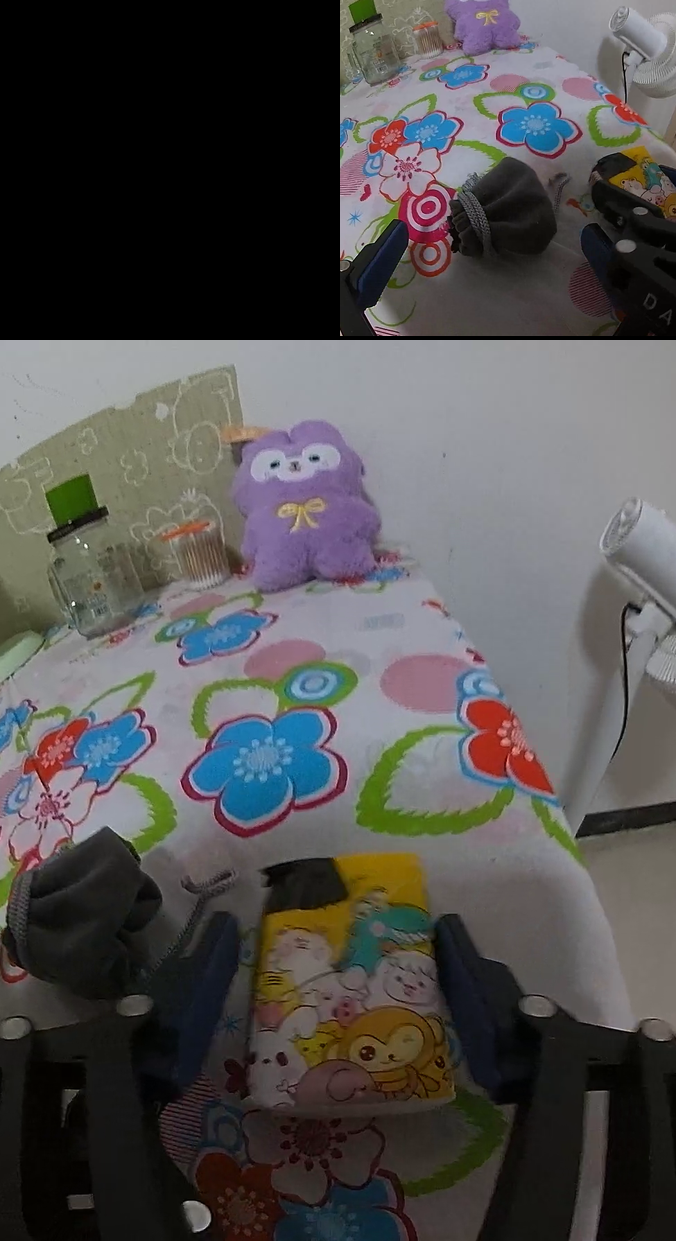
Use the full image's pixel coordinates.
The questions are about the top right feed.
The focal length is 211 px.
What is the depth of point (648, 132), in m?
0.17
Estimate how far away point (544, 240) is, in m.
0.10
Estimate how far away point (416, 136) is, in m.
0.22
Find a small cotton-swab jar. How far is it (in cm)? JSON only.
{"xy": [427, 40], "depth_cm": 38.4}
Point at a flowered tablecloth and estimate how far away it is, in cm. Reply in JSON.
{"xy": [457, 93], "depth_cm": 26.8}
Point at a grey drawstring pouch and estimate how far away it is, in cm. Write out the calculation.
Location: (509, 213)
Edge pixels: (451, 211), (551, 203)
Span in pixels = sqrt((551 - 451)^2 + (211 - 203)^2) = 100 px
Real span ≈ 5.3 cm
Distance from the camera = focal length * real span / span in pixels = 211 * 5.3 / 100 = 11.2 cm
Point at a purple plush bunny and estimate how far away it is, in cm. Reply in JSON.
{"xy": [483, 13], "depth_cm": 33.1}
